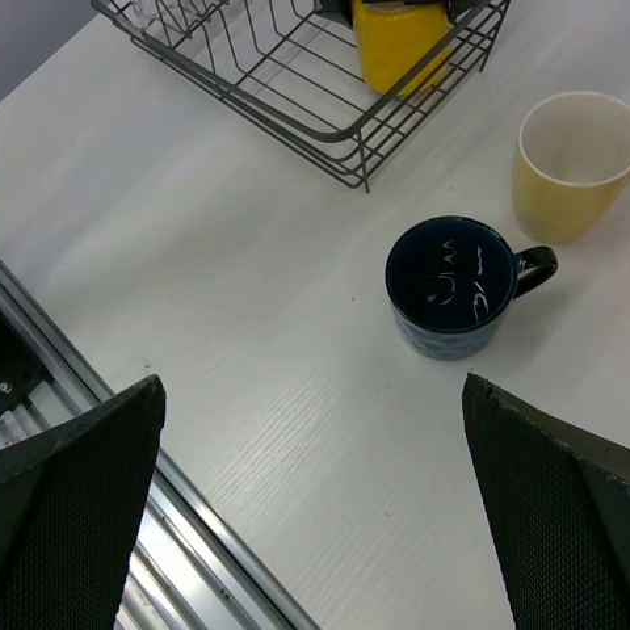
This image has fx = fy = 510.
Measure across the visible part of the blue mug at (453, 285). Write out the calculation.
Actual span ≈ 9.2 cm
Edge pixels: (400, 237), (498, 326)
Span in pixels = sqrt((498 - 400)^2 + (326 - 237)^2) = 132 px
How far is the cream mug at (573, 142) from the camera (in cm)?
35.7
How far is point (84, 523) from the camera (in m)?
0.098
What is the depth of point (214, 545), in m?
0.404
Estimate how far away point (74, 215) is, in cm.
55.2
